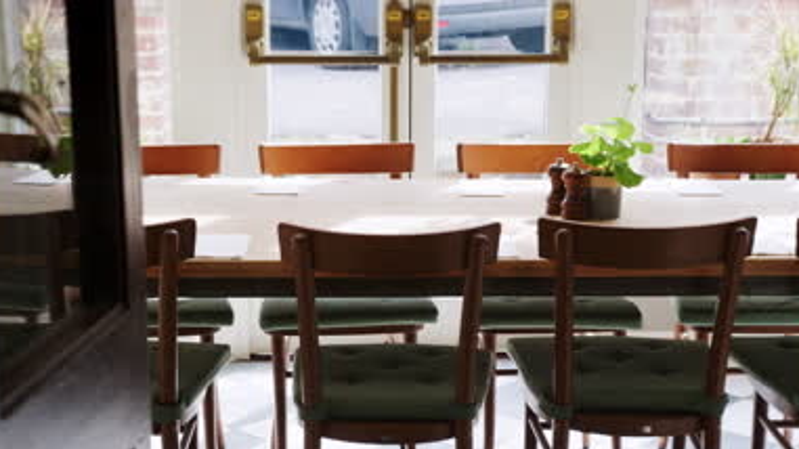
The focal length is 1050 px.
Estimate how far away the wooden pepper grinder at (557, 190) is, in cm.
258.8
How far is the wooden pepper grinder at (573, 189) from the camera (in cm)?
246.9
